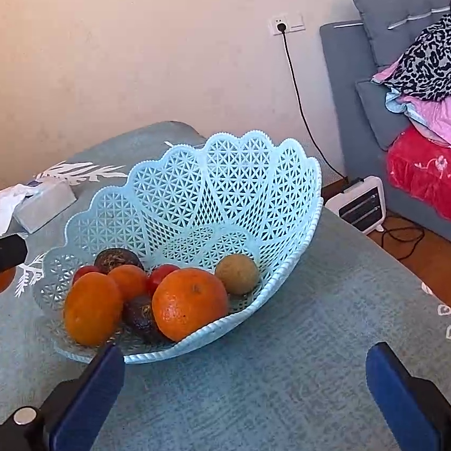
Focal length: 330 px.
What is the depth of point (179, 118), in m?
1.186
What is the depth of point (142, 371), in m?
0.184
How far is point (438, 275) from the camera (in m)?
1.078
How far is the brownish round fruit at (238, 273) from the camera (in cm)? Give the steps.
Actual span ≈ 2.6 cm
Endpoints: (226, 256), (250, 290)
Apparent span = sqrt((250 - 226)^2 + (290 - 256)^2) = 42 px
Distance from the camera = focal length * actual span / apparent span = 330 * 2.6 / 42 = 20.4 cm
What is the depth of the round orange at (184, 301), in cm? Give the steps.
Actual span ≈ 3.9 cm
Endpoints: (154, 318), (220, 281)
Apparent span = sqrt((220 - 154)^2 + (318 - 281)^2) = 76 px
Distance from the camera = focal length * actual span / apparent span = 330 * 3.9 / 76 = 16.9 cm
